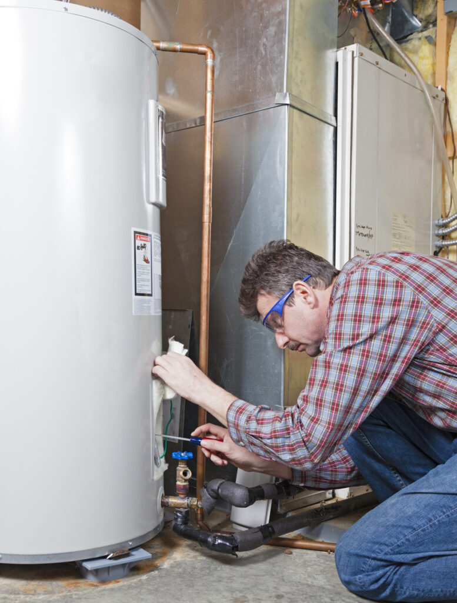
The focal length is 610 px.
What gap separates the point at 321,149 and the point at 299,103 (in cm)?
20

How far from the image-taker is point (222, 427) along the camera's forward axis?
1781 mm

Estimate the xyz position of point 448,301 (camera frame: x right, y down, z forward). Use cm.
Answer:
(50, 0, 138)

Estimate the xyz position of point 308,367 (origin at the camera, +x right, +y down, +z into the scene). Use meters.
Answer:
(0.28, 0.23, 2.13)

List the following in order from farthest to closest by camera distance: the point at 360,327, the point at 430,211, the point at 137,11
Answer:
the point at 430,211, the point at 137,11, the point at 360,327

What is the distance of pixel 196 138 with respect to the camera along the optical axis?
2.34 metres

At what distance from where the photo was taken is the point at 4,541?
58.5 inches

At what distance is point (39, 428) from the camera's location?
4.82 ft

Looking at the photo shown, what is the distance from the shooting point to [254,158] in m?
2.12

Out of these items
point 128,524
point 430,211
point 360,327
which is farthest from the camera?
point 430,211

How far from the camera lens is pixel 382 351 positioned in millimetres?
1328

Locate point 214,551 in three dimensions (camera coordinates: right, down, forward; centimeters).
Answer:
(-4, 68, 166)

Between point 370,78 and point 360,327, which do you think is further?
point 370,78

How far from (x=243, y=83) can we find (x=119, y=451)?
1.35 metres

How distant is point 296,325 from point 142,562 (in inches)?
31.1

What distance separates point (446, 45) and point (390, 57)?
249 mm

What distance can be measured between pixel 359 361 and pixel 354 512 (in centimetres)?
103

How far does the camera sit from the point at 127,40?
1578 millimetres

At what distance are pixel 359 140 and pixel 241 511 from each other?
1365mm

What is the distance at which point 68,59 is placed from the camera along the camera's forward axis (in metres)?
1.48

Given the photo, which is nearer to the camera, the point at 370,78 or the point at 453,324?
the point at 453,324

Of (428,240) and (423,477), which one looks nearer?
(423,477)

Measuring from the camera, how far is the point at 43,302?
1467mm
